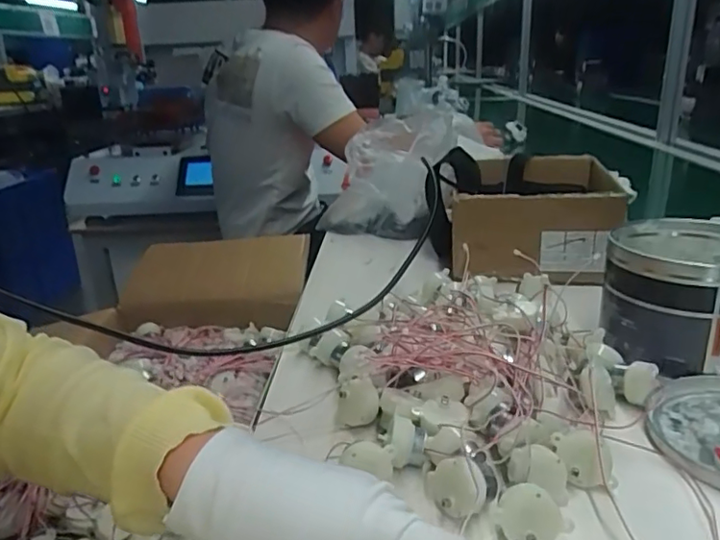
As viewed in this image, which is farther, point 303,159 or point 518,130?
point 518,130

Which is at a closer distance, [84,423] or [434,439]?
[84,423]

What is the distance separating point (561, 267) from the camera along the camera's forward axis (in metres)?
0.65

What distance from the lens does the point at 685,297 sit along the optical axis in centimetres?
43.5

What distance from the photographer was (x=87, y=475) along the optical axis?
316 millimetres

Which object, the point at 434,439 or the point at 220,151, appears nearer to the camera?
the point at 434,439

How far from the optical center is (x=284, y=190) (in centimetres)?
122.8

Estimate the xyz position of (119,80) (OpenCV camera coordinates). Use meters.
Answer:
(-0.758, -0.599, 1.843)

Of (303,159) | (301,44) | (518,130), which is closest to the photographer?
(301,44)

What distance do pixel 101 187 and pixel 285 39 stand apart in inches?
35.01

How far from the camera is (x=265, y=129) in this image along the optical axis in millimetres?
1142

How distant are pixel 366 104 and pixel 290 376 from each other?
146.3 centimetres

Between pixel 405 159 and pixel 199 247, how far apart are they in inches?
13.19

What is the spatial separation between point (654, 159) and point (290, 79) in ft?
3.26

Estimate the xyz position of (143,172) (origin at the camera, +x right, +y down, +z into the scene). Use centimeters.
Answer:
(-62.3, -28.1, 168.1)

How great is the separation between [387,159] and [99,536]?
1.944ft

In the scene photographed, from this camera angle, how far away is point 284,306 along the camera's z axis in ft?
2.60

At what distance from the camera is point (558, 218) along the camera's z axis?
2.042 feet

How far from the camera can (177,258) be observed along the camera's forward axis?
0.87 m

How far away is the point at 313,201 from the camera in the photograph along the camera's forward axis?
1348 millimetres

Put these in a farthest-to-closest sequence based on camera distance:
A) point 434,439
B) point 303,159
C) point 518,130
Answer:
point 518,130 → point 303,159 → point 434,439

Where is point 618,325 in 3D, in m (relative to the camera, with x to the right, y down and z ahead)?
(0.213, 0.046, 0.481)

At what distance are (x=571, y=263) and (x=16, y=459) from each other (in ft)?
1.78
